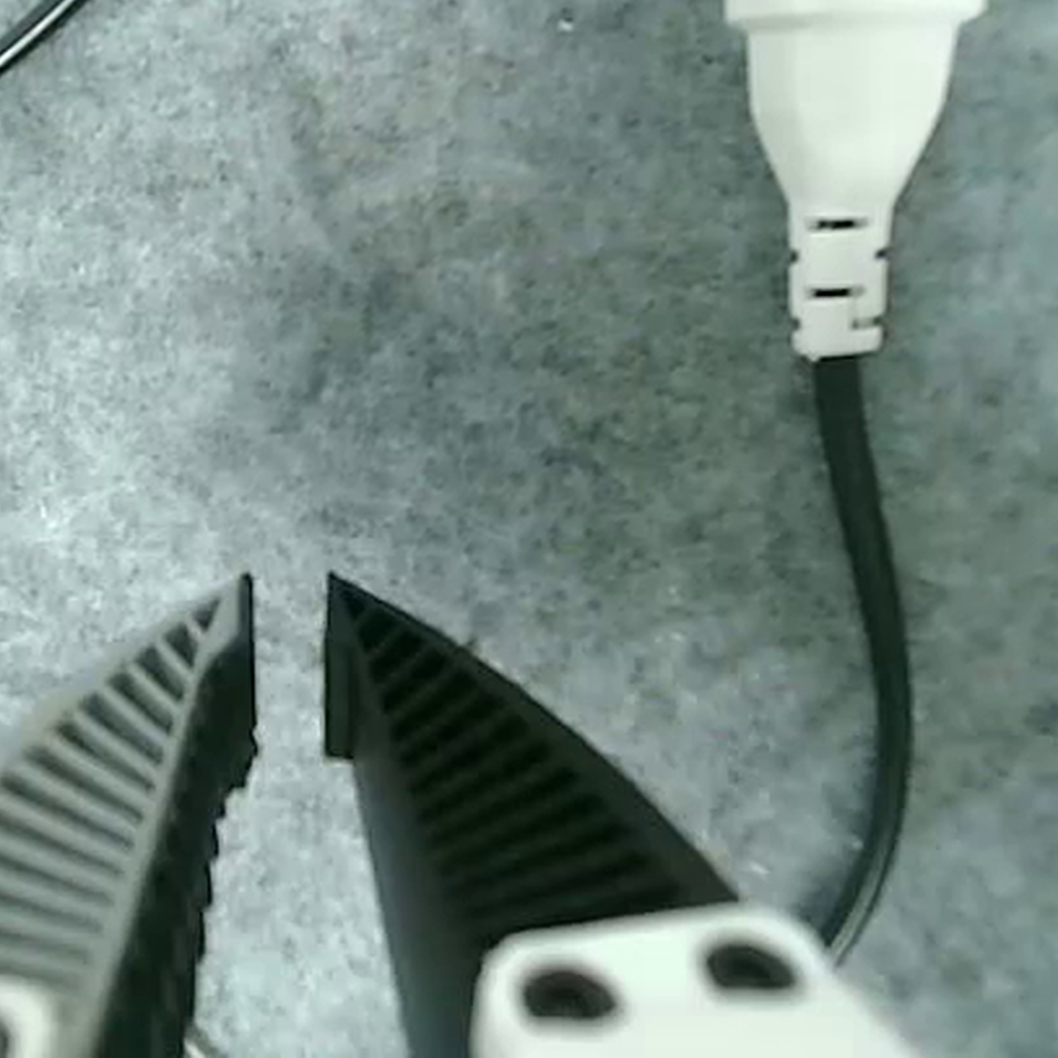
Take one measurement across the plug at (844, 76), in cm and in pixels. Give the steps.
Physical size: about 2.0 cm
Endpoints: (750, 47), (941, 106)
Size in the image = sqrt((941 - 750)^2 + (106 - 47)^2) = 200 px
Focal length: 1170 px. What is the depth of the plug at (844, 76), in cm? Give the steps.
Depth = focal length * physical size / size in the image = 1170 * 2.0 / 200 = 11.7 cm
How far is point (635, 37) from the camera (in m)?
0.135
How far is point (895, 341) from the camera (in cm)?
12.9
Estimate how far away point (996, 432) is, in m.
0.127
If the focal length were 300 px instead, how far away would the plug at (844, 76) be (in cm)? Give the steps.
Depth = focal length * physical size / size in the image = 300 * 2.0 / 200 = 3.0 cm
